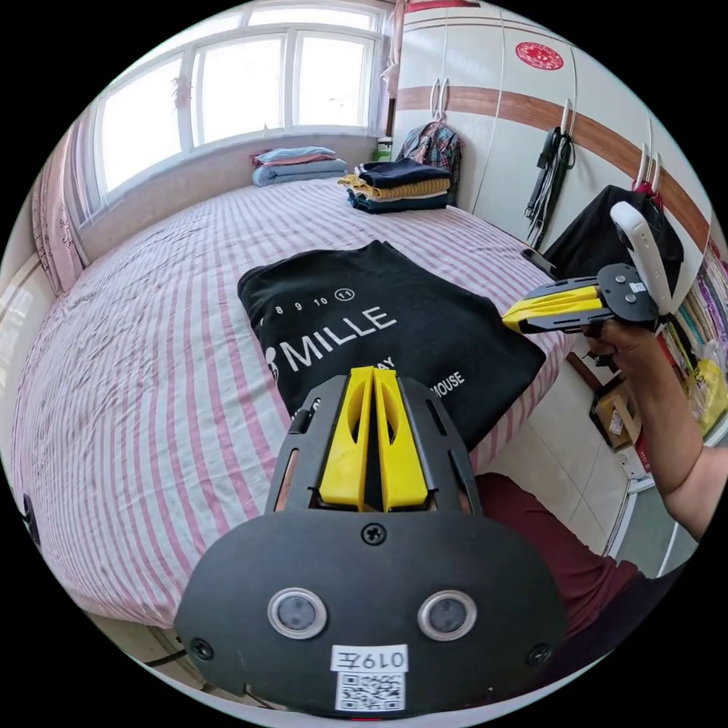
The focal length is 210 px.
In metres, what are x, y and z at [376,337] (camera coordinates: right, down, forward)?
(0.015, -0.054, 0.371)

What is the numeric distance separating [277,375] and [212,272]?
1.743 ft

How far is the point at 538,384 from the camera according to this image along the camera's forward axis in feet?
1.272

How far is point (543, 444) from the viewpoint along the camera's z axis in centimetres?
119.5

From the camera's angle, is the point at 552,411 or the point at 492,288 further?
the point at 552,411

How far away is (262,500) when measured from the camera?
0.749 ft

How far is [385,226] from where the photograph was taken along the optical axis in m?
0.753

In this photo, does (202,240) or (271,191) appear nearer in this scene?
(202,240)

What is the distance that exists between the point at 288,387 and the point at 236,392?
0.346ft

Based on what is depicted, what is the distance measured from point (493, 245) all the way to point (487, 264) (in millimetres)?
229

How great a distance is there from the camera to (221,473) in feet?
0.793

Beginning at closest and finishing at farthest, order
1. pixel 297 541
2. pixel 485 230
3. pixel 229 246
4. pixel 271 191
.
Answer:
pixel 297 541, pixel 229 246, pixel 485 230, pixel 271 191

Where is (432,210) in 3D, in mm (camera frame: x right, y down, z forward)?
(355, -864, 948)

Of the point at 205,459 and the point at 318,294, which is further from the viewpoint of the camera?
the point at 318,294

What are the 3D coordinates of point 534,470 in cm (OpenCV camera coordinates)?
(114.3, 69.6, 109.8)

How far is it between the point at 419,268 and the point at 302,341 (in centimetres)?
35.5

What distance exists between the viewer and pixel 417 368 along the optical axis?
12.86 inches

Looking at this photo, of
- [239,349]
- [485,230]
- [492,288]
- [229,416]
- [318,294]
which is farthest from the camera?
[485,230]

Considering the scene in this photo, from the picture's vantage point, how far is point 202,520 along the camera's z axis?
0.648ft

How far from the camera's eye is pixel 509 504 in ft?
0.856

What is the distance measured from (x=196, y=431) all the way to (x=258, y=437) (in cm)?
12.3

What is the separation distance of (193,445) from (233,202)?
178.0cm

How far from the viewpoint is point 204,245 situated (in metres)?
0.681
